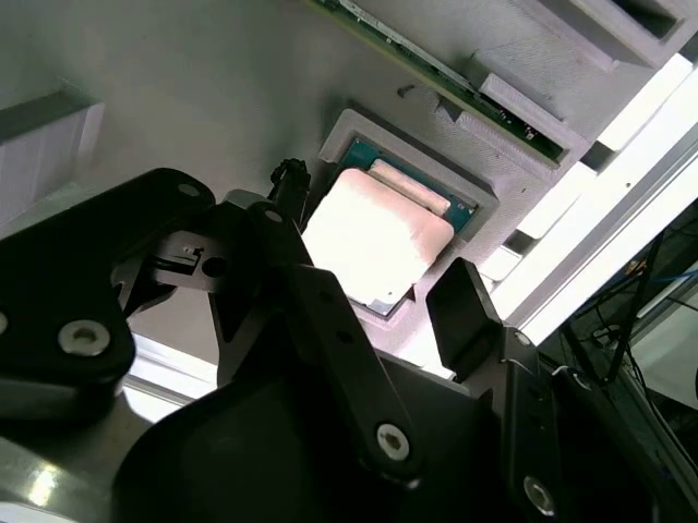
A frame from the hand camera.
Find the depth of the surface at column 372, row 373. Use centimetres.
About 8 centimetres
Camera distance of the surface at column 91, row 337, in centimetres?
About 6 centimetres
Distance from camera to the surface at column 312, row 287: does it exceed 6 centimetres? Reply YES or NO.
YES
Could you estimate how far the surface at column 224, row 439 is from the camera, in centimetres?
About 6 centimetres
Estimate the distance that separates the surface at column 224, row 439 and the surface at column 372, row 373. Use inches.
About 1 inch
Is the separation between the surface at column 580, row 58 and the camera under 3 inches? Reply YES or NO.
NO
